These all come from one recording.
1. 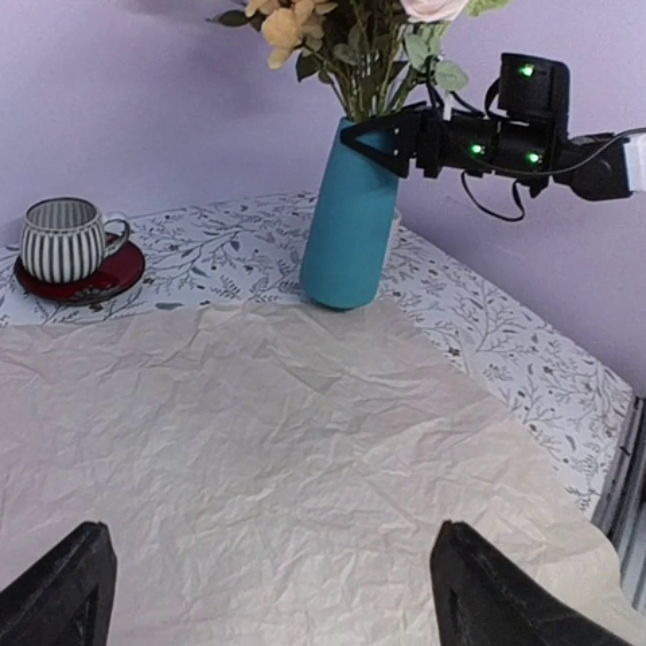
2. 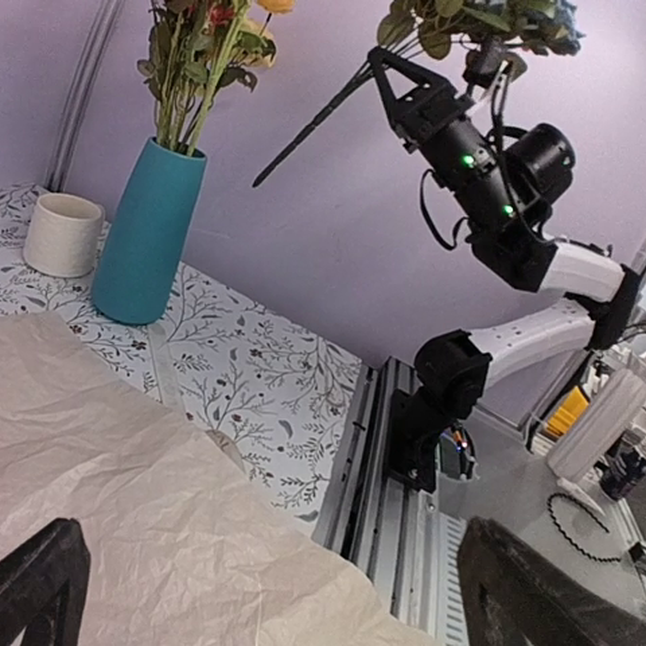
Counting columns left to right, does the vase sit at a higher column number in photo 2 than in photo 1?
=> no
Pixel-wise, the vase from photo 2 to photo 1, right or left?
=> right
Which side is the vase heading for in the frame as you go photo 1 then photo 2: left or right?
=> left
